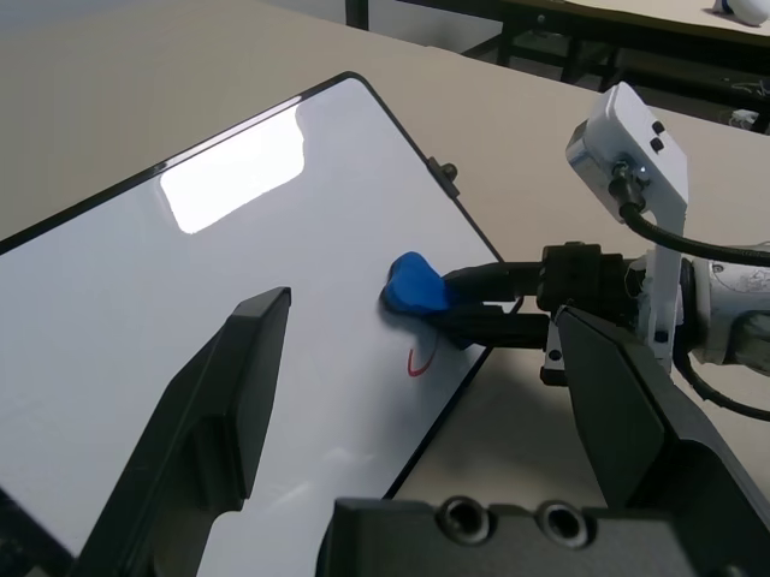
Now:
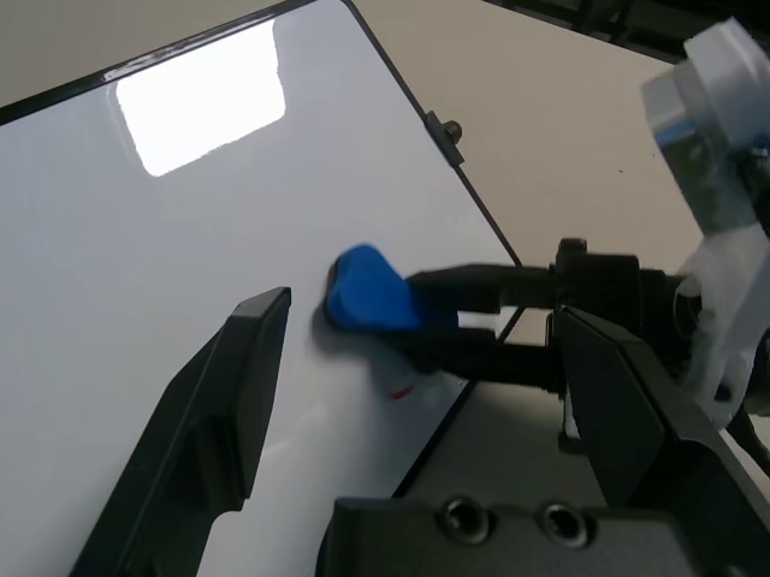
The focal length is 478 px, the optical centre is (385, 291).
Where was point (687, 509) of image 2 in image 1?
on the gripper
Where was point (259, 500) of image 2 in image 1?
[310, 496]
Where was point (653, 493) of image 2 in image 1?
on the gripper
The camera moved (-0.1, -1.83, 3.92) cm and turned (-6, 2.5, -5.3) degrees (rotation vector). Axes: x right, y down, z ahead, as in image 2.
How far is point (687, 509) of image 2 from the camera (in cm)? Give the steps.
In image 1: it moves with the camera, so can't triangulate
Depth ≈ 7.9 cm
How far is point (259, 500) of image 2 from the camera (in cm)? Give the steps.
In image 1: (310, 496)
Lens distortion: small
Corrected for the turn = (310, 496) rotated by (6, -2.5, 5.3) degrees = (276, 432)
Shift in y = 432 − 500 = -68 px
Pixels from centre = 432 − 291 = 141 px
Depth = (focal length × move down − pixels from centre × move ahead) ÷ shift = (478 × (-1.83) − 141 × 3.92) ÷ (-68) = (-874.74 − 552.72) ÷ (-68) = -1427.46 ÷ (-68) = 21.0 cm
